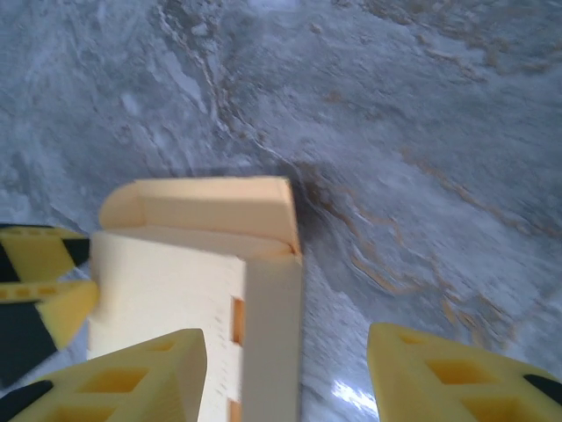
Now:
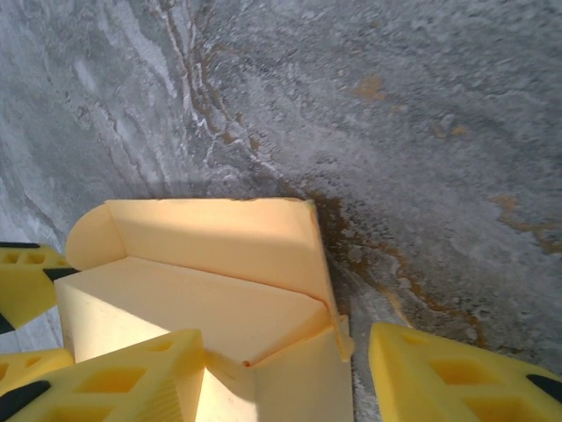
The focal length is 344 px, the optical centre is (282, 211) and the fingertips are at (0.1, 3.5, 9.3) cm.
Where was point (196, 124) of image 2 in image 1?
[219, 129]
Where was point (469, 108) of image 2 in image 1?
[384, 103]
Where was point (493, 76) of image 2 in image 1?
[395, 87]
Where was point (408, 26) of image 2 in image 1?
[351, 63]
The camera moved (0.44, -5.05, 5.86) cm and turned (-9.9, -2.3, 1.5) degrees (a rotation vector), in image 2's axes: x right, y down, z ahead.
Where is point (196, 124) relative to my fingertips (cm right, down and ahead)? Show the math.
In image 1: (219, 129)
Lens distortion: small
Corrected for the turn = (219, 129) rotated by (9.9, 2.3, -1.5) degrees = (227, 65)
Disparity in y = 65 - 124 = -59 px
Pixels from centre = 65 - 211 = -146 px
Depth = (focal length * move down - pixels from centre * move ahead) / disparity = (344 * (-5.05) - (-146) * 5.86) / (-59) = (-1737.2 - (-855.56)) / (-59) = -881.64 / (-59) = 14.9 cm
Right of the camera = (x - centre x) * depth / focal length = (196 - 282) * 14.9 / 344 = -3.7 cm
Down from the camera = (y - centre y) * depth / focal length = (124 - 211) * 14.9 / 344 = -3.8 cm
From the fingertips = (right, down, depth) - fingertips = (-3.7, -3.8, 14.9) - (0.1, 3.5, 9.3) = (-3.8, -7.3, 5.6) cm
Would closing now pinch that exact spot? no
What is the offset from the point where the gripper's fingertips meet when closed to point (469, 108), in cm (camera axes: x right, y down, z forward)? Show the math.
In image 1: (384, 103)
Lens distortion: small
Corrected for the turn = (384, 103) rotated by (9.9, 2.3, -1.5) degrees = (404, 28)
Disparity in y = 28 - 108 = -80 px
Pixels from centre = 28 - 211 = -183 px
Depth = (focal length * move down - pixels from centre * move ahead) / disparity = (344 * (-5.05) - (-183) * 5.86) / (-80) = (-1737.2 - (-1072.38)) / (-80) = -664.82 / (-80) = 8.3 cm
Right of the camera = (x - centre x) * depth / focal length = (469 - 282) * 8.3 / 344 = 4.5 cm
Down from the camera = (y - centre y) * depth / focal length = (108 - 211) * 8.3 / 344 = -2.5 cm
From the fingertips = (right, down, depth) - fingertips = (4.5, -2.5, 8.3) - (0.1, 3.5, 9.3) = (4.4, -6.0, -1.0) cm
Would closing now pinch that exact spot? no
